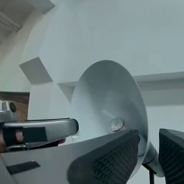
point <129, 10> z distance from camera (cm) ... 63.3
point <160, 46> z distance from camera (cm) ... 47.0
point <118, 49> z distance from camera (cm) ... 62.9
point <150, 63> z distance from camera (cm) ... 49.2
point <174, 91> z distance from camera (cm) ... 52.9
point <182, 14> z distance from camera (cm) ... 40.2
